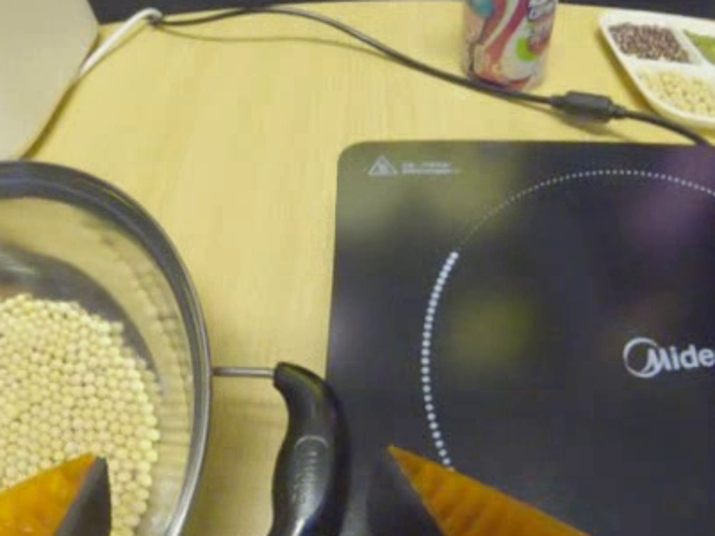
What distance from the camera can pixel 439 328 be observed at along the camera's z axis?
21.7 cm

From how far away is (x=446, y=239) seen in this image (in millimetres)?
243

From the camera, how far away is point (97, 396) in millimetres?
200

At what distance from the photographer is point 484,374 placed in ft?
0.666

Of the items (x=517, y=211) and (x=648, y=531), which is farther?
(x=517, y=211)

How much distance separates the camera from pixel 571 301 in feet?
0.717

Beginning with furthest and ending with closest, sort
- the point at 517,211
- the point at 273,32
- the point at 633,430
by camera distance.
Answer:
1. the point at 273,32
2. the point at 517,211
3. the point at 633,430

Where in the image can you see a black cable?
[366,47]

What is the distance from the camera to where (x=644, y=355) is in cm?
19.9

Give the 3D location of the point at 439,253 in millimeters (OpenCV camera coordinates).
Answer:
(34, -6, 239)

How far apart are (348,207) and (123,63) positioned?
0.324m

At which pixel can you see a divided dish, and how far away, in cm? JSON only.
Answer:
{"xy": [701, 70], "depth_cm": 36.7}

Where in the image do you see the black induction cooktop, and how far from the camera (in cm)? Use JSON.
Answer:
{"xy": [616, 358], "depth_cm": 20.0}

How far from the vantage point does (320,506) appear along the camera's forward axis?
165mm

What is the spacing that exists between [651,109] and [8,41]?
0.450 metres

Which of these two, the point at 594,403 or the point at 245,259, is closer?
the point at 594,403

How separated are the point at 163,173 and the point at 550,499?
0.303 m

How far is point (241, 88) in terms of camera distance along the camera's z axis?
1.326 feet

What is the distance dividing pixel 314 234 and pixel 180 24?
32.4 centimetres

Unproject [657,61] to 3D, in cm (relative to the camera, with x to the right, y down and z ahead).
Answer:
(24.0, -17.1, 37.5)
